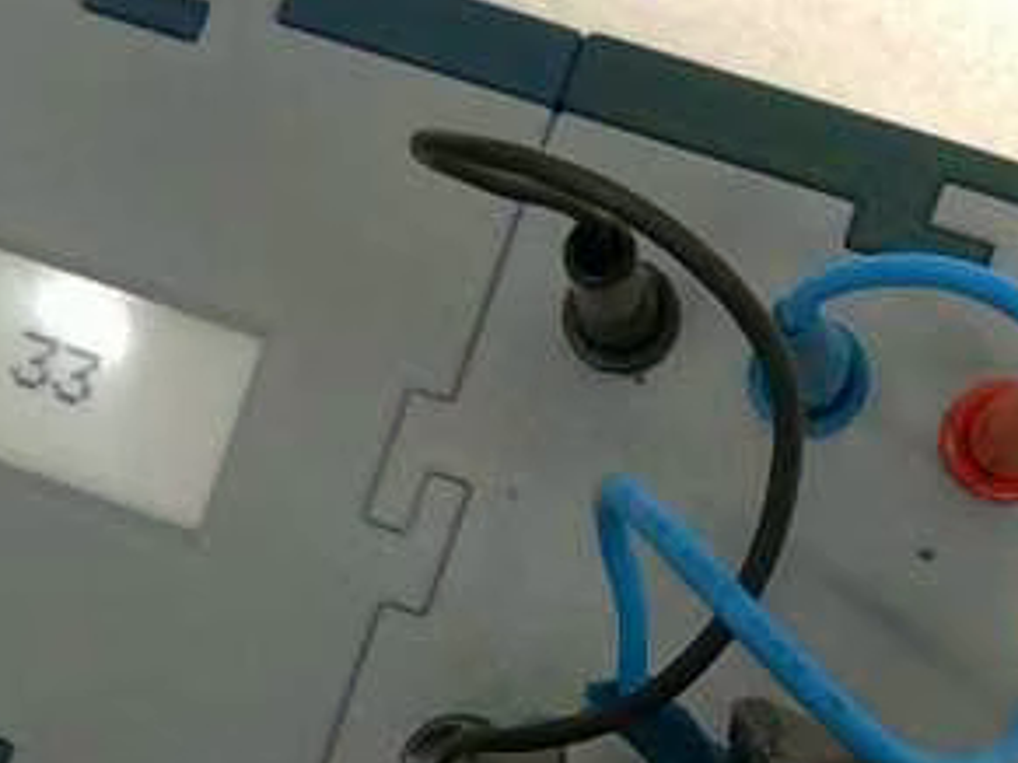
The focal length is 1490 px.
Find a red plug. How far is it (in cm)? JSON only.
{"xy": [1012, 421], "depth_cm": 16.6}
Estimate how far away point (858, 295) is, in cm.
17.5
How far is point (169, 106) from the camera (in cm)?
18.7
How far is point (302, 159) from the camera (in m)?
0.184
